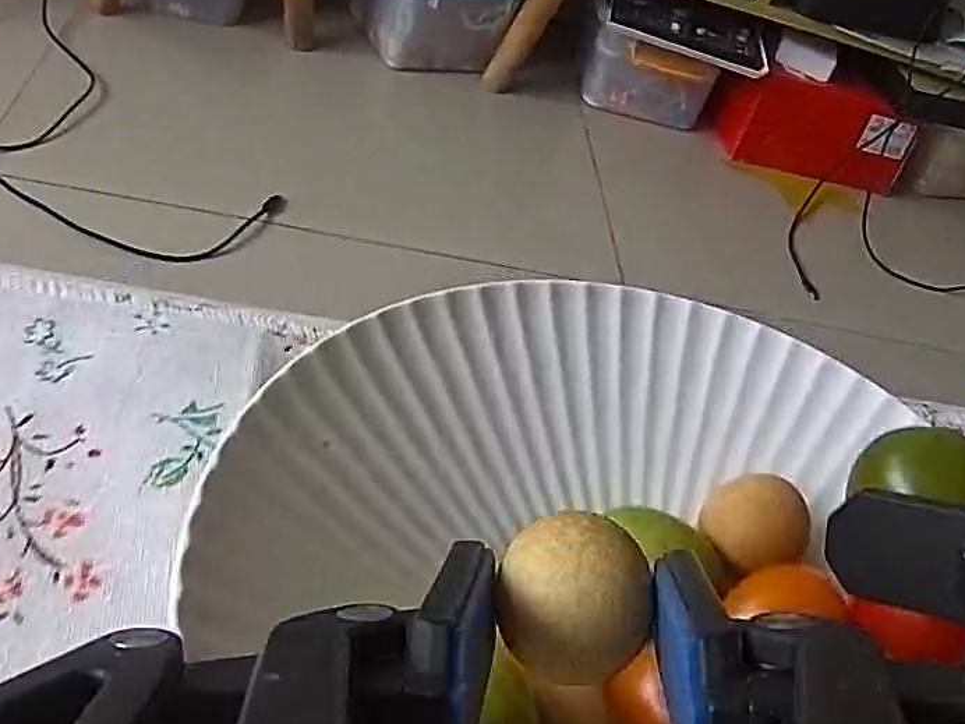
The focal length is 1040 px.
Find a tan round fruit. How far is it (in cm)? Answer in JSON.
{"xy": [575, 576], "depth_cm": 13.8}
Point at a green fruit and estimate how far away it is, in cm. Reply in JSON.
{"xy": [923, 463], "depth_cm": 16.8}
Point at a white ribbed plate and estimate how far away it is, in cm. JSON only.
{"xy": [481, 408], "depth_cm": 24.0}
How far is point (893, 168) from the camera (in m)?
1.19
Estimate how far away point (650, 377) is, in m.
0.26
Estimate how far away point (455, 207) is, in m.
0.93
